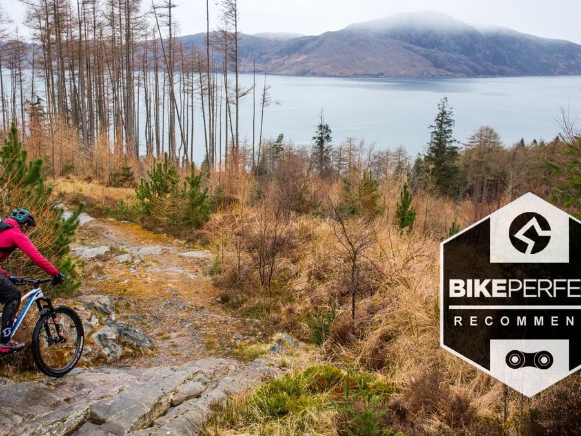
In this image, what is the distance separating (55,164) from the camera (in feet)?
72.4

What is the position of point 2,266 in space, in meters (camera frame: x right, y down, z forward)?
(-3.68, 0.62, 5.43)

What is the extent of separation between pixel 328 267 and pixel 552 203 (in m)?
3.65

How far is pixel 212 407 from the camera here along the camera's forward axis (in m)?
3.73

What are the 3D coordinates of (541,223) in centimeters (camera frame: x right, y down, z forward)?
(242, 5, 443)

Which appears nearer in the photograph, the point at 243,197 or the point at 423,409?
the point at 423,409

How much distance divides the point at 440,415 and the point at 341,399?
96cm

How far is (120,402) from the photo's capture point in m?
3.75

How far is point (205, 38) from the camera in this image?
27.3 metres

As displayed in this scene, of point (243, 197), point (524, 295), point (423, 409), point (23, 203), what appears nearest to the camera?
point (423, 409)

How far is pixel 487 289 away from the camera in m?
4.88

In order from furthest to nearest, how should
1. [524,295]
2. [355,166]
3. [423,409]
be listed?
[355,166] > [524,295] > [423,409]

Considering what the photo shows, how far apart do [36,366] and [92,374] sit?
56 centimetres

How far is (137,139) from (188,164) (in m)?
15.2

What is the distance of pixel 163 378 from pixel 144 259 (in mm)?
5839

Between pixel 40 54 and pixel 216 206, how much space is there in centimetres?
2639

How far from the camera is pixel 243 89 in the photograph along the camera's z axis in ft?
94.4

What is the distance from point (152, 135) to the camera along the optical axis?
110ft

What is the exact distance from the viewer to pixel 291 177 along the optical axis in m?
9.59

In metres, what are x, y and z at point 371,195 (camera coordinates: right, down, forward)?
(2.62, -0.74, 14.56)

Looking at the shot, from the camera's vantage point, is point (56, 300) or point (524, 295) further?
point (56, 300)

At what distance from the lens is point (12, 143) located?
663 centimetres

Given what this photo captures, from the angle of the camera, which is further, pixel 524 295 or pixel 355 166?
pixel 355 166
